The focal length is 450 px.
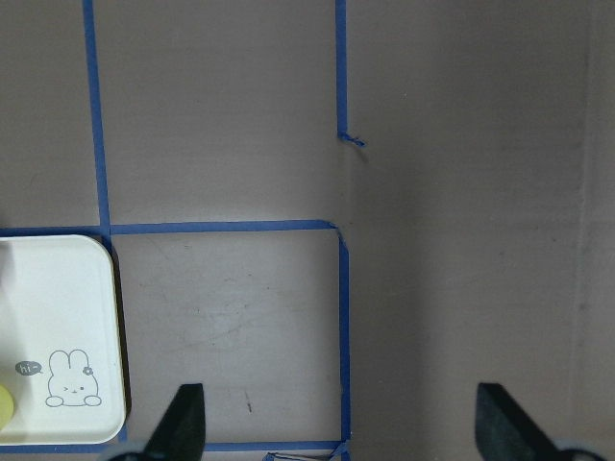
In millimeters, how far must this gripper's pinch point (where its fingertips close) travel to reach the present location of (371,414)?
349

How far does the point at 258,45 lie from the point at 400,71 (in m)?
0.139

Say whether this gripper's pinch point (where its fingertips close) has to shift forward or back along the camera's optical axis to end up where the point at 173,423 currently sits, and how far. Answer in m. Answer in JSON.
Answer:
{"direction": "back", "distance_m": 0.041}

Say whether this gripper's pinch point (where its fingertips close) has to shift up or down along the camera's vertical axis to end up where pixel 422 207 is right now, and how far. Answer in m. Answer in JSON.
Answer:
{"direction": "up", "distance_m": 0.082}

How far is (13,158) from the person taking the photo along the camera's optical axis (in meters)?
0.443

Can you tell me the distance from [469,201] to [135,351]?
0.377 metres

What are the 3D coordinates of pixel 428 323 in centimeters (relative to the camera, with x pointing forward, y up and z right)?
(46.3, -9.4, 12.3)

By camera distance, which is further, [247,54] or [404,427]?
[404,427]

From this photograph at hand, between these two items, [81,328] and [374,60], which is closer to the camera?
[374,60]

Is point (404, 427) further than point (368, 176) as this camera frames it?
Yes

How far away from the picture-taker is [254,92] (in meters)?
0.433

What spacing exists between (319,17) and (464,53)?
0.143m

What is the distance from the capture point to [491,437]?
0.438ft

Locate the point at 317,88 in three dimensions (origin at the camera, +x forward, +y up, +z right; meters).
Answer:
(0.432, 0.139, 0.007)

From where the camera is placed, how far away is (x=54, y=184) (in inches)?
17.55

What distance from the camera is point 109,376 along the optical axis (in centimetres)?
47.0

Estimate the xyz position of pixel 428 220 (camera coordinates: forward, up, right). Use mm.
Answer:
(448, 12, 119)

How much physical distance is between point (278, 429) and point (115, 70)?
1.321ft

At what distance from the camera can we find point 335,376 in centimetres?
47.1

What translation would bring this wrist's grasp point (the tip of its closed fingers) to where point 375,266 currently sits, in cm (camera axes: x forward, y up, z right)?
(29.5, 2.3, 5.4)

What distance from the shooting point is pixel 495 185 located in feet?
1.455

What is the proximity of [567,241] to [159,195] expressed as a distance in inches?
16.32

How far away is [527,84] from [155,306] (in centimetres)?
43.2

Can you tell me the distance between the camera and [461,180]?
1.453ft

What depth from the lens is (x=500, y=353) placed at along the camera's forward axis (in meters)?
0.466
